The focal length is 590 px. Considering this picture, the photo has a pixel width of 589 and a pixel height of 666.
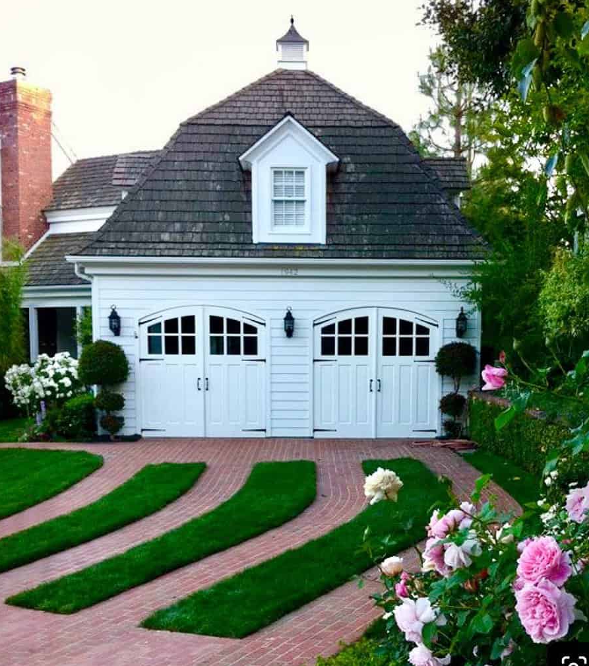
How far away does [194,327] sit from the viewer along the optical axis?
11.0m

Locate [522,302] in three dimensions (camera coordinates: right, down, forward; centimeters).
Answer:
(364, -49, 951)

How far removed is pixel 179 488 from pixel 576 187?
22.3 ft

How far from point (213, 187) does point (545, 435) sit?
7293mm

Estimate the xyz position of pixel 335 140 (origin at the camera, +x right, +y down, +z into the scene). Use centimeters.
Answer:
(81, -380, 1177)

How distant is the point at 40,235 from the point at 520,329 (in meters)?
13.0

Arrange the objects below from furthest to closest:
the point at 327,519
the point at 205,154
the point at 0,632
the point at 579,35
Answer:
the point at 205,154 > the point at 327,519 > the point at 0,632 > the point at 579,35

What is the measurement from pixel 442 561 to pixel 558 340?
295 inches

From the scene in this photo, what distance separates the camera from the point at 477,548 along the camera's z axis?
215 centimetres

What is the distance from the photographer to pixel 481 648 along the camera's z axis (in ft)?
6.96

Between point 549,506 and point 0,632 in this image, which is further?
point 0,632

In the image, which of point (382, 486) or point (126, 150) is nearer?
point (382, 486)

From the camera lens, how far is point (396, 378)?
11.0 metres

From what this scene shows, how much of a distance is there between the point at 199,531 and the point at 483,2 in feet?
31.8

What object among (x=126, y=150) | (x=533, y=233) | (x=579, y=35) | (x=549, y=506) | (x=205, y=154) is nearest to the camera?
(x=579, y=35)

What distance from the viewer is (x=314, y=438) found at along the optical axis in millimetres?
11069

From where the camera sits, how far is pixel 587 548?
203cm

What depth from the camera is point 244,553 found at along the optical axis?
18.6ft

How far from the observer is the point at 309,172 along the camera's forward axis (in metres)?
10.9

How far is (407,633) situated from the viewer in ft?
6.71

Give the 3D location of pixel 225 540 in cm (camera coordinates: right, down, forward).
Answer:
(-69, 206, 589)

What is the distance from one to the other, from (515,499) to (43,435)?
822cm

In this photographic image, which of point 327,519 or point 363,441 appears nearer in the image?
point 327,519
